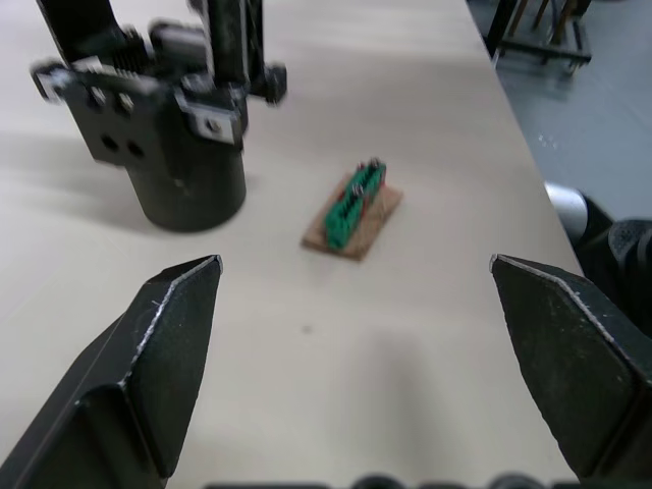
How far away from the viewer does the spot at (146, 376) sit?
62 millimeters
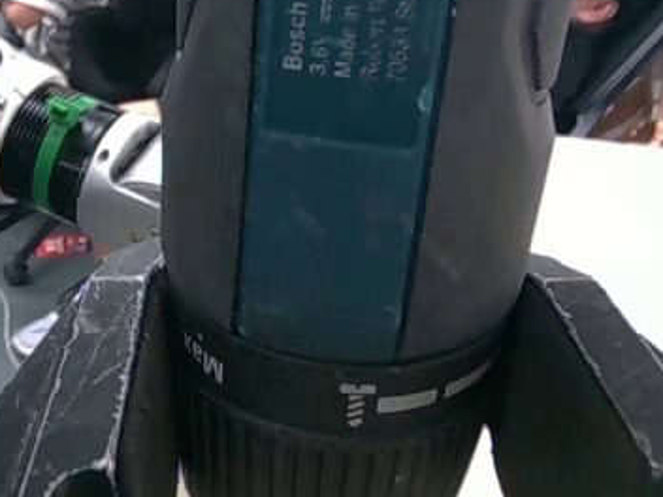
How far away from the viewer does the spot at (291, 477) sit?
80 millimeters
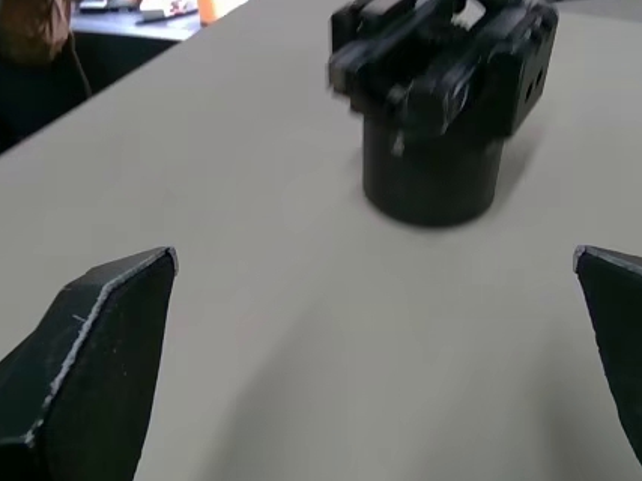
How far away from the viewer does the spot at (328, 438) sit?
136 millimeters
